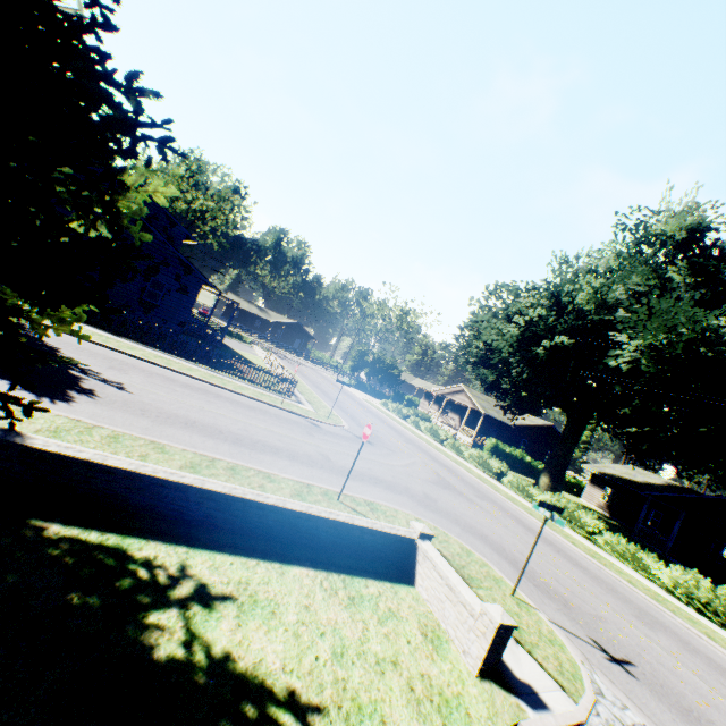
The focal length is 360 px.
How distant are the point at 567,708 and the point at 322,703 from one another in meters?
4.42

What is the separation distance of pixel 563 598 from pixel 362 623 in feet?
26.1

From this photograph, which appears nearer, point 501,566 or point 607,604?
point 501,566

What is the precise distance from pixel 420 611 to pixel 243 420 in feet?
31.0

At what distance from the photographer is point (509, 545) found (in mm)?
13227

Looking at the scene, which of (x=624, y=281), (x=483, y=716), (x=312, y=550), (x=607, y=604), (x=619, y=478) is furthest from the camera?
(x=619, y=478)

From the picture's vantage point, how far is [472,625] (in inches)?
245

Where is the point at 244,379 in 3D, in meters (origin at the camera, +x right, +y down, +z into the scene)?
(-7.00, 0.97, 21.44)

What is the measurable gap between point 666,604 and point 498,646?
13.8m

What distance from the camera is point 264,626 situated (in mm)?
4980

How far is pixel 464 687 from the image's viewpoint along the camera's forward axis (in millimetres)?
5480

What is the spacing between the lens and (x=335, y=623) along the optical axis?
562cm

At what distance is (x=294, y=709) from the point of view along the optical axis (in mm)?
4055

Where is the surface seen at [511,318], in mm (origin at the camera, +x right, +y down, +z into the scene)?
(10864, -3288, 26641)

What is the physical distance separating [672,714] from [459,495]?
34.3ft

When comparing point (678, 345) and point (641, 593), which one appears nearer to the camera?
point (641, 593)

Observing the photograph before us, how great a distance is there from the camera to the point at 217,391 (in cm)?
1659

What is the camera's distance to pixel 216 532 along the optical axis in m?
6.34

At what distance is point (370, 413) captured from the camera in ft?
111

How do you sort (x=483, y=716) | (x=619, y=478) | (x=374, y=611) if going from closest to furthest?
1. (x=483, y=716)
2. (x=374, y=611)
3. (x=619, y=478)

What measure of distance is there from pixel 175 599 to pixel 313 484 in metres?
5.76

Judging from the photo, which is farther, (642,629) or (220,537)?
(642,629)

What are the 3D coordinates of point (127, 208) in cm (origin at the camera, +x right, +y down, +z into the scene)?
(-357, -235, 551)
